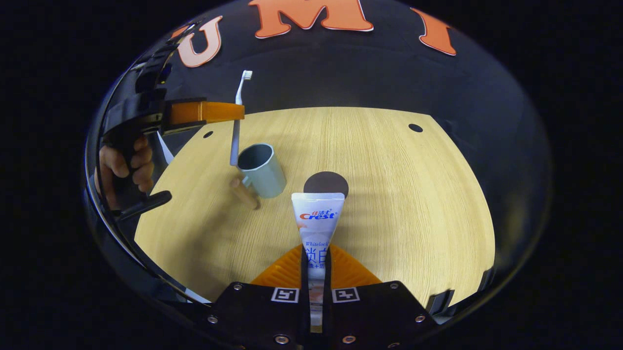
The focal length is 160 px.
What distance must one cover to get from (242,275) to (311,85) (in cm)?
66.9

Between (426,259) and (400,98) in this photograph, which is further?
(400,98)

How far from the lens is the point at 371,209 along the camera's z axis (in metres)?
0.28

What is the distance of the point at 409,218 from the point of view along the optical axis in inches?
9.62

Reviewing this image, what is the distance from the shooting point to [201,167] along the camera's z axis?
457 mm

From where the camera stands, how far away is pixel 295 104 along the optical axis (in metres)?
0.60

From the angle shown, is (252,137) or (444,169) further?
(252,137)

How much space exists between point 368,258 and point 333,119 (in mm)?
486

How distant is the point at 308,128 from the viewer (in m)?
0.50

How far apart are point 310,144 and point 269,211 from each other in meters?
0.24

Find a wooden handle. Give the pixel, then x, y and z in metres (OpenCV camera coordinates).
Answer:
[244,194], at (-0.126, 0.041, 0.275)

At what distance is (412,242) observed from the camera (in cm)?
21.2

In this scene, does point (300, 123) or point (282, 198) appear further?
point (300, 123)

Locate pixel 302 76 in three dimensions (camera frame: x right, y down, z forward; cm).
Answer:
(-3.3, -41.0, 47.1)

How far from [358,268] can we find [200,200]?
1.403 ft

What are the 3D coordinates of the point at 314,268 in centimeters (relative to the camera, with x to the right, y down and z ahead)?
(0.2, 8.7, 10.9)

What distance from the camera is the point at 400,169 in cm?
32.6

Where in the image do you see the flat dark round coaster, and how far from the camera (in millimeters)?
(326, 184), 331 millimeters

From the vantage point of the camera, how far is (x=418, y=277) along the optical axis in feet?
0.53

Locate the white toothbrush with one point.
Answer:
(237,126)

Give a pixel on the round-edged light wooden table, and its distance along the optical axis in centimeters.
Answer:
(415, 205), 25.9 centimeters
